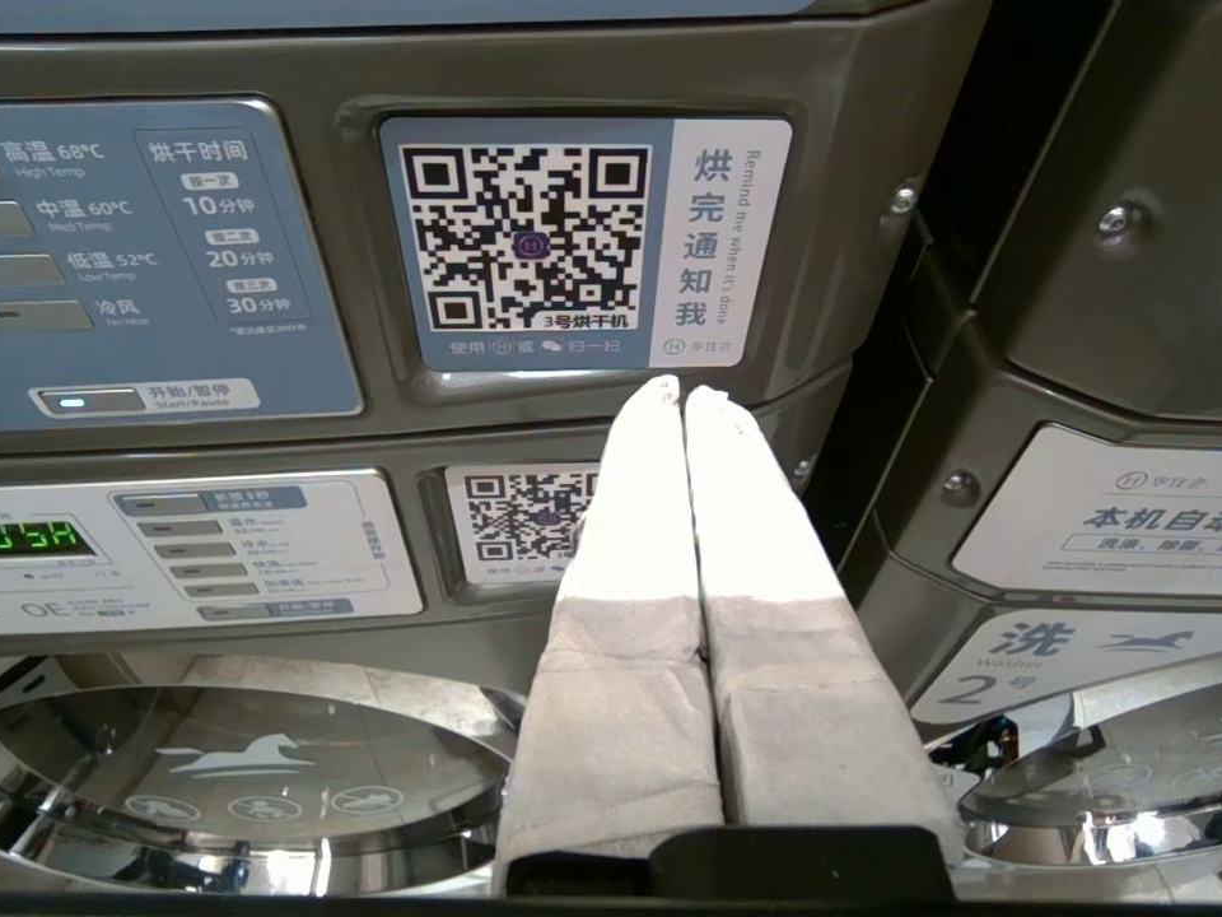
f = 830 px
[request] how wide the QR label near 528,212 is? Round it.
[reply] Around 6 cm.
